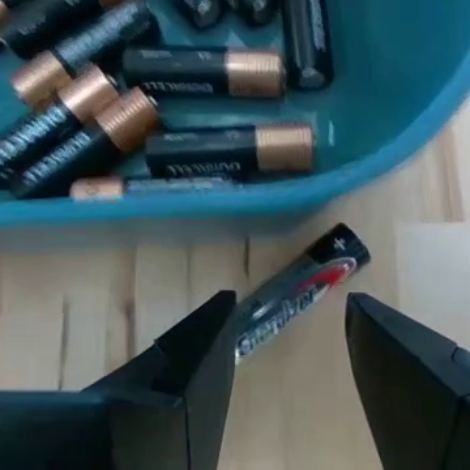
Edge to edge, the black-and-copper battery @ (170, 71) spans 0.014 meters.
The range from the camera to the black-and-copper battery @ (170, 71) is 0.128 meters.
The small rigid copper-and-black cylindrical battery @ (37, 132) and the black-and-copper battery @ (170, 71) are 0.044 meters apart.
